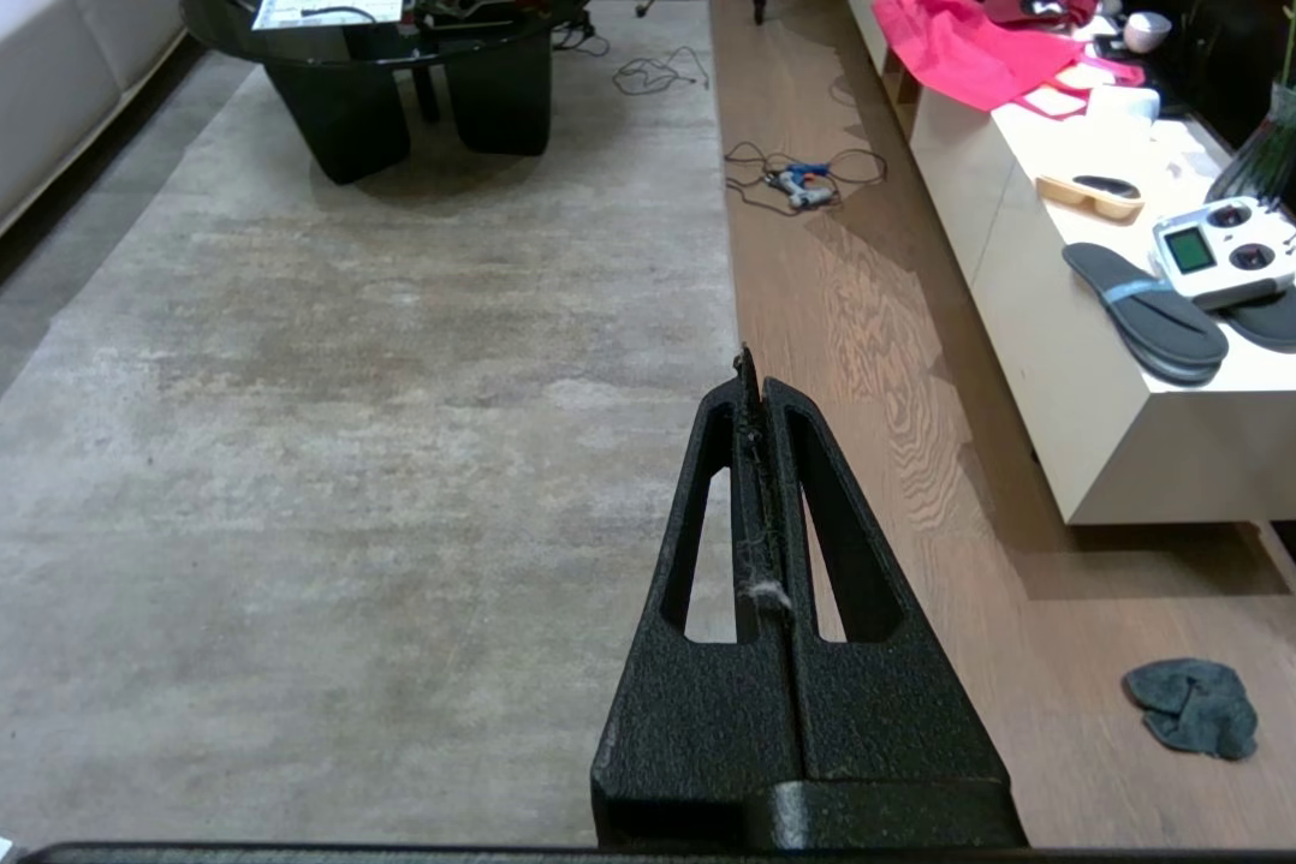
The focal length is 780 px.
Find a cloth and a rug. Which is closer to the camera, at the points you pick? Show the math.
Cloth: at (1188, 689), depth ~ 107.2 cm
Rug: at (296, 506), depth ~ 130.4 cm
Comparison: 107.2 < 130.4
Closer to the camera: cloth
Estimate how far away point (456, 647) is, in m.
1.151
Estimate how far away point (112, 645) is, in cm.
113.9
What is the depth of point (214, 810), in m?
1.001
